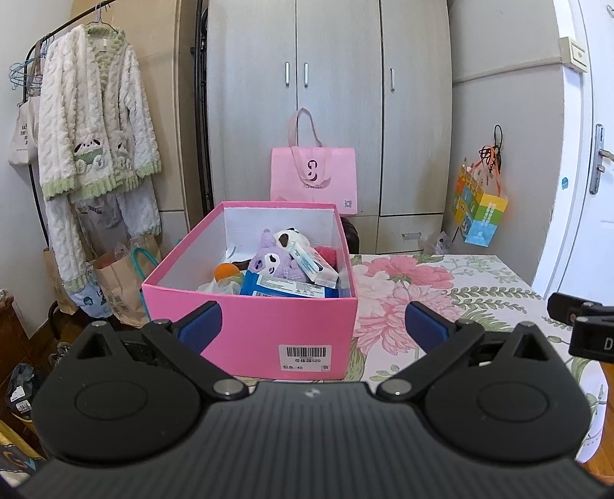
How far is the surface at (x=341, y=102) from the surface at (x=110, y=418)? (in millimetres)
1161

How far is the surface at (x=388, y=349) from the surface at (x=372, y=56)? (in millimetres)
1098

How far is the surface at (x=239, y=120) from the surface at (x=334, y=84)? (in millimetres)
400

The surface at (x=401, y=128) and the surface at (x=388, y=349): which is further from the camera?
surface at (x=401, y=128)

